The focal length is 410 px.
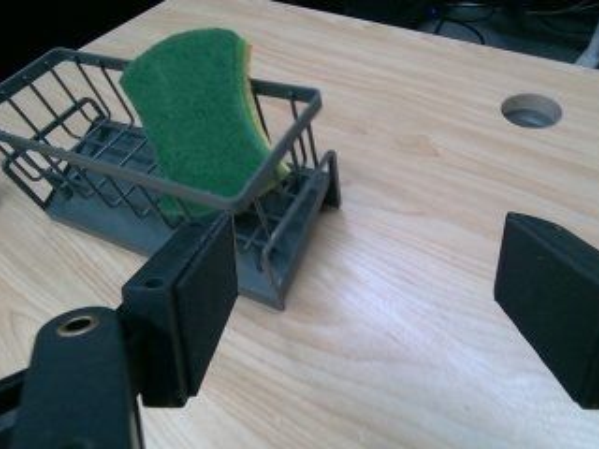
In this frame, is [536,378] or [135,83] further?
[135,83]

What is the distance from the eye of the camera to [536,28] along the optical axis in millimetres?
1524

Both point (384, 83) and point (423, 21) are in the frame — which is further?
point (423, 21)

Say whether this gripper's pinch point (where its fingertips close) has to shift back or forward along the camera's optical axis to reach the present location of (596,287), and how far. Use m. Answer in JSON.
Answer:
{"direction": "back", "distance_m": 0.047}

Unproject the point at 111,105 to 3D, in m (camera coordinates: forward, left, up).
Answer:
(0.456, 0.201, 0.128)

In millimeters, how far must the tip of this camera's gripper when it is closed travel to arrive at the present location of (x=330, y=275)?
165

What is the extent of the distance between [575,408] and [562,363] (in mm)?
170

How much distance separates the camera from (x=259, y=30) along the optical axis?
1.672 ft

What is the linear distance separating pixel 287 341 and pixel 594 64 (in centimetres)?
157.7

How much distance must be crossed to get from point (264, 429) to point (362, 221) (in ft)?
0.493

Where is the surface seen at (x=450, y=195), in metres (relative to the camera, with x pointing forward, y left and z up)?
(0.298, -0.114, 0.022)

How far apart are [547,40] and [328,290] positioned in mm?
1692

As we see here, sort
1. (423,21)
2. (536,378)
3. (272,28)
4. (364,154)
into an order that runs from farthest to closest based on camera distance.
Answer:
(423,21)
(272,28)
(364,154)
(536,378)

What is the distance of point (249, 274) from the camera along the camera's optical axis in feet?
0.877

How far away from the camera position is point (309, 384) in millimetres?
232

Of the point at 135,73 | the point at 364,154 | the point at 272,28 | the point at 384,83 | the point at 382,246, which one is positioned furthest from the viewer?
the point at 272,28

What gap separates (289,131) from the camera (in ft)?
0.697

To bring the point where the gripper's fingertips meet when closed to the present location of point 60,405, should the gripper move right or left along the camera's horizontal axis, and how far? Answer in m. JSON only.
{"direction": "left", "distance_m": 0.047}

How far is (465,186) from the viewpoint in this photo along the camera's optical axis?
0.985ft

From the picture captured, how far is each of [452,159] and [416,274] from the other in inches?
4.44

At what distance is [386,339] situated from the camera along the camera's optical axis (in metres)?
0.239

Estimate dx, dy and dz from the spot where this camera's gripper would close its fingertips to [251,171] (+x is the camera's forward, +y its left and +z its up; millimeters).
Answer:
(113, 44, 35)

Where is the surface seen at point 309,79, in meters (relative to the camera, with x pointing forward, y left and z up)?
(0.424, -0.012, 0.151)

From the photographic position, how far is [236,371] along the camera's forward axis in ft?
0.805

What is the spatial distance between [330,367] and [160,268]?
18.2 centimetres

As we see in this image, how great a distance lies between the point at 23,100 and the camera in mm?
491
